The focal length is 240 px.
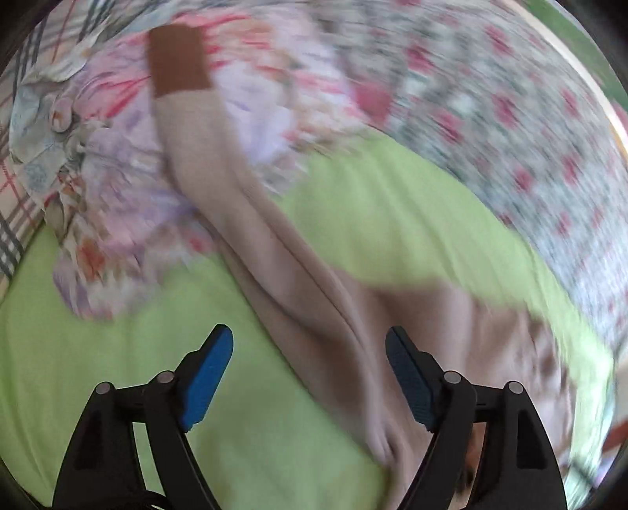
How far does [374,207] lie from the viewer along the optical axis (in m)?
0.25

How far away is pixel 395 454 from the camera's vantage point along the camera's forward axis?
0.14m

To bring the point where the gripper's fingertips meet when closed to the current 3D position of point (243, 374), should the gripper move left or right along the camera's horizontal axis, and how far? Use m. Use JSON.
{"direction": "left", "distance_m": 0.046}

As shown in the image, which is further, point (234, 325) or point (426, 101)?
point (426, 101)

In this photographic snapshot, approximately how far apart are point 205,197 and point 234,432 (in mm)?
175

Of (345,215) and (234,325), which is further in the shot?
(345,215)

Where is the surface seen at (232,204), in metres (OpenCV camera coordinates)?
(-0.059, -0.043, 0.174)

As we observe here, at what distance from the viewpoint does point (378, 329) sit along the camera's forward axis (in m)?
0.19

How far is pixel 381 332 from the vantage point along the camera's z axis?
193 mm

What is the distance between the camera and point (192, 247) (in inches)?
6.91

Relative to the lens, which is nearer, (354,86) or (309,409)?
(309,409)

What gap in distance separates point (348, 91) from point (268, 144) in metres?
0.13

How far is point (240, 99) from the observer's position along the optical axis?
0.614 ft

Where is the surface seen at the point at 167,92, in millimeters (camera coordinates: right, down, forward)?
(-109, -128, 125)

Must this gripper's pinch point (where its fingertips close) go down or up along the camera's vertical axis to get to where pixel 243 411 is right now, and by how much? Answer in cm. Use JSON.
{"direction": "down", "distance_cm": 6.9}

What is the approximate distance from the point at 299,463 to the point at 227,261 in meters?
0.17

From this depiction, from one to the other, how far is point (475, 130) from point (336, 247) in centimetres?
31.6

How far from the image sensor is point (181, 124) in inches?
5.82

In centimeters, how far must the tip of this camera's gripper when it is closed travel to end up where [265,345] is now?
5.6

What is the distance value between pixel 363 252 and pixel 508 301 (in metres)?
0.24

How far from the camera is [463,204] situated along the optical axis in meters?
0.31

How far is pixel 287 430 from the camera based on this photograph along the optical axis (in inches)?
5.47

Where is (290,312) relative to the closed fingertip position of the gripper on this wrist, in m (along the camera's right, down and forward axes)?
(-0.013, 0.001, 0.033)

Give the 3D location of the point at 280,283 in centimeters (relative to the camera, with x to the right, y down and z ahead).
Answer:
(-2.1, 1.5, 16.6)
